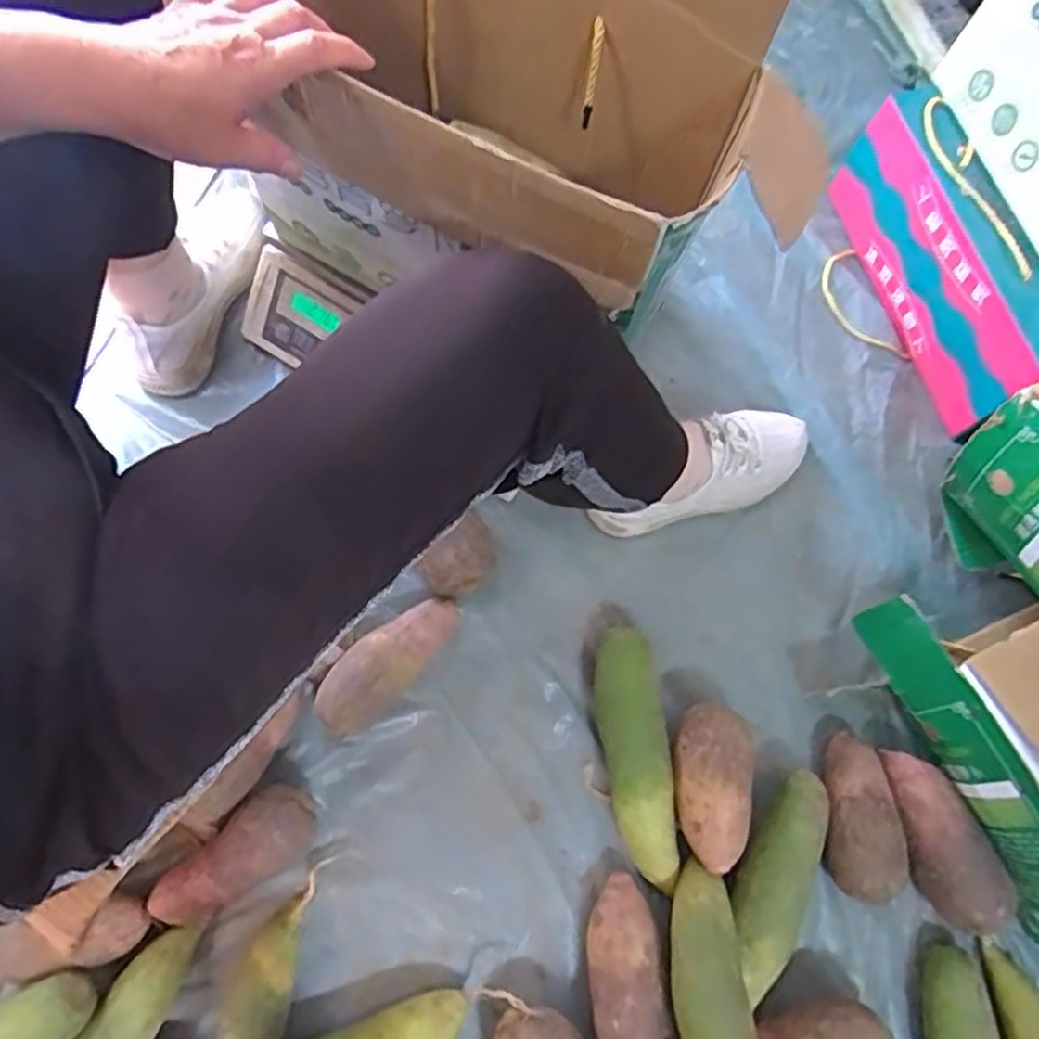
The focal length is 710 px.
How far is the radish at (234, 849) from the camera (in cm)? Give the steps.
Endpoints: (162, 923), (308, 795)
Actual span ≈ 16.3 cm
Span in the image = √((308 − 162)² + (923 − 795)²) = 194 px
Distance from the camera = focal length × actual span ÷ span in the image = 710 × 16.3 ÷ 194 = 59.7 cm
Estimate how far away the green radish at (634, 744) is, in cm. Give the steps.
Endpoints: (621, 625), (668, 896)
Actual span ≈ 24.6 cm
Span in the image = √((668 − 621)² + (896 − 625)²) = 275 px
Distance from the camera = focal length × actual span ÷ span in the image = 710 × 24.6 ÷ 275 = 63.5 cm
